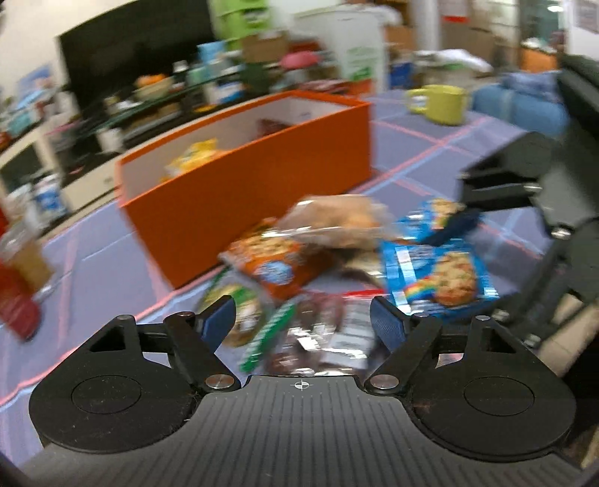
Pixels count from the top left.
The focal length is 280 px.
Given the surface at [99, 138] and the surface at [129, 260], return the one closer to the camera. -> Pretty sure it's the surface at [129, 260].
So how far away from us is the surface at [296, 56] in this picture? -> Looks like 143.2 centimetres.
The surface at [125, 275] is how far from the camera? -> I'd estimate 27.9 centimetres.
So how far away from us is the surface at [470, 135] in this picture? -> Depth: 45.7 centimetres.
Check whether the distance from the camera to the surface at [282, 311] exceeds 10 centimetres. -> yes
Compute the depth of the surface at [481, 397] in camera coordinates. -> That's 4.4 centimetres.
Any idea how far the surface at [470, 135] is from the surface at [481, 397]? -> Looks like 55.4 centimetres.
